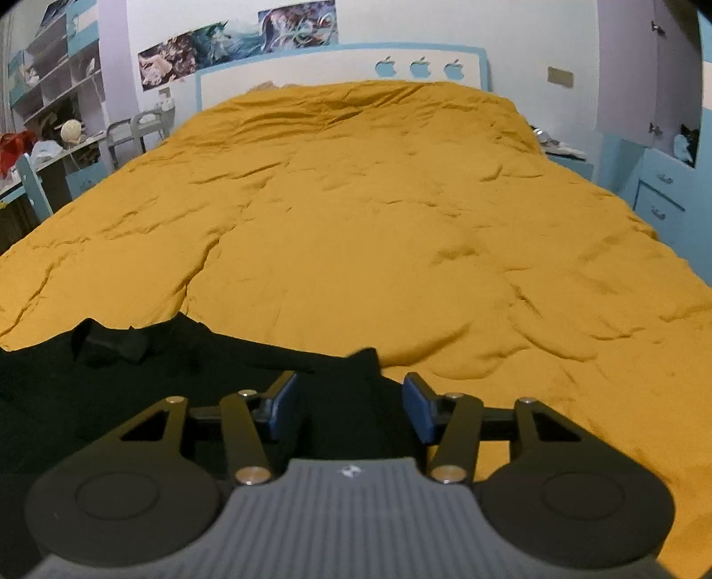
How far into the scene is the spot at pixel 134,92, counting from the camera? 149.2 centimeters
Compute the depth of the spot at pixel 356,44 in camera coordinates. 132.4 centimeters
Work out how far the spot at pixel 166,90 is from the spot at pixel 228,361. 210.5 centimeters
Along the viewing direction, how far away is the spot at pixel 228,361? 24.9 centimeters
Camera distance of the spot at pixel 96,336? 28.3 centimeters
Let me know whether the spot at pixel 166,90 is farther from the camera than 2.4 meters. No
